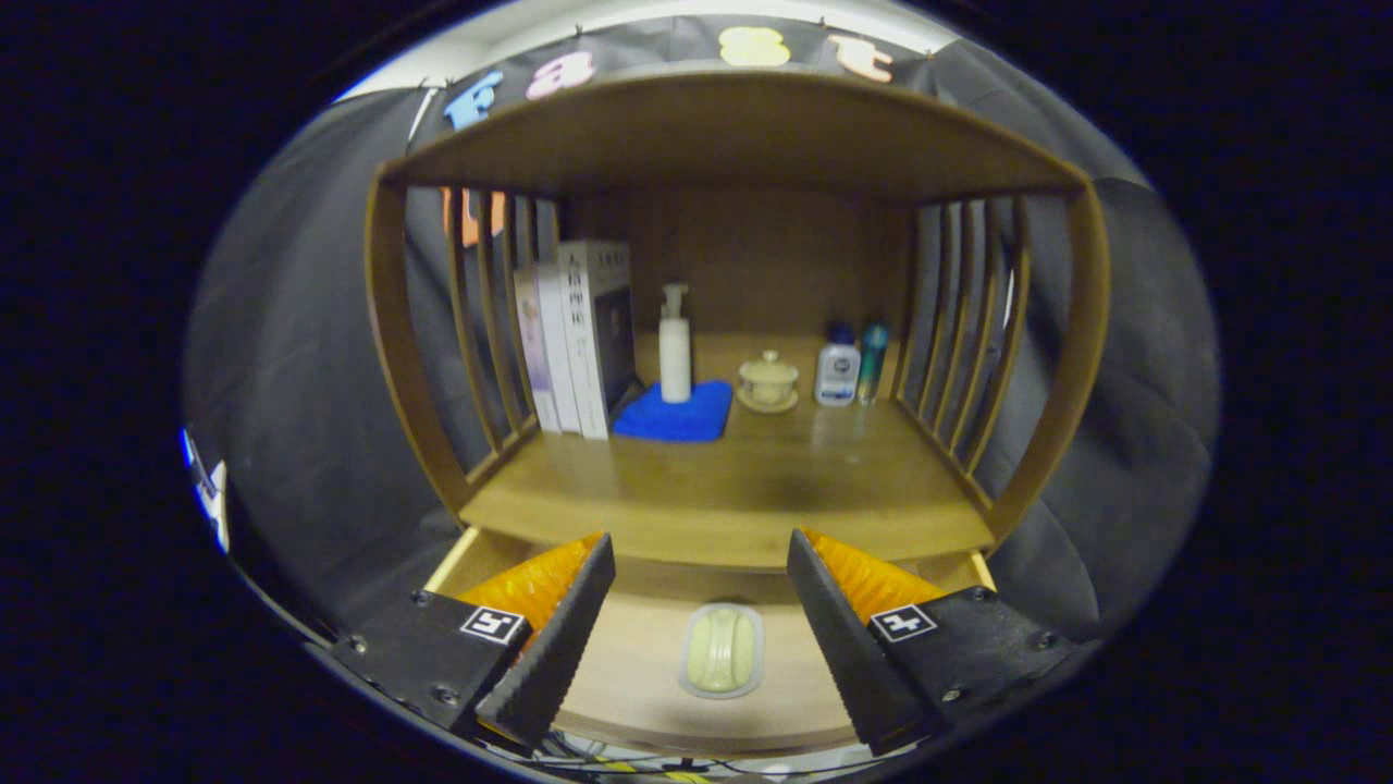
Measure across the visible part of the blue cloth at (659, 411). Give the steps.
True span ≈ 14.1 cm
Edges: (621, 411), (727, 411)
Apparent span = 727 - 621 = 106 px
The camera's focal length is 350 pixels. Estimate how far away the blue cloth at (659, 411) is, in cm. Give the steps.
Depth = focal length · true span / apparent span = 350 · 14.1 / 106 = 46.6 cm
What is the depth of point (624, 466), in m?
0.377
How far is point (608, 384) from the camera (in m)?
0.435
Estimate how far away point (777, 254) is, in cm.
45.0
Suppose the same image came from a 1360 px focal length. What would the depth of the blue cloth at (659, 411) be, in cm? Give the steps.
Depth = focal length · true span / apparent span = 1360 · 14.1 / 106 = 180.9 cm
